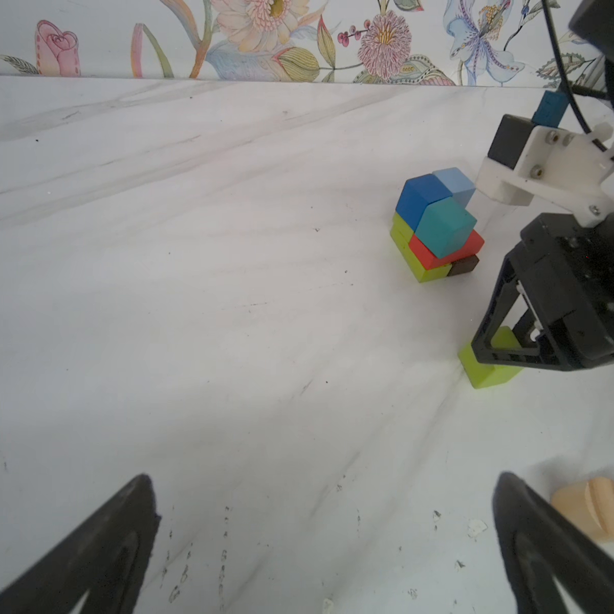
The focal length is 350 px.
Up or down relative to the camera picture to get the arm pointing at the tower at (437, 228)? up
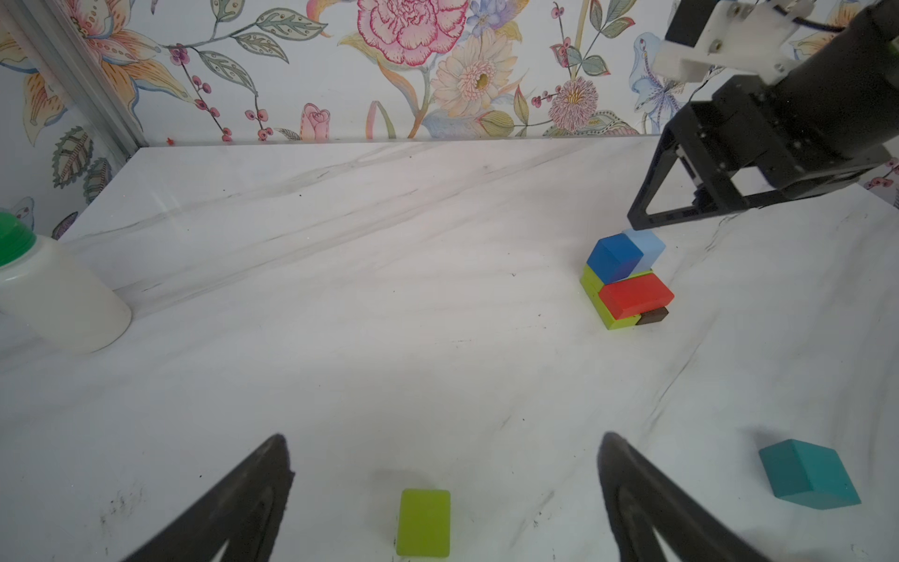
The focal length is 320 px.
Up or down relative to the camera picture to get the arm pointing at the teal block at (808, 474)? down
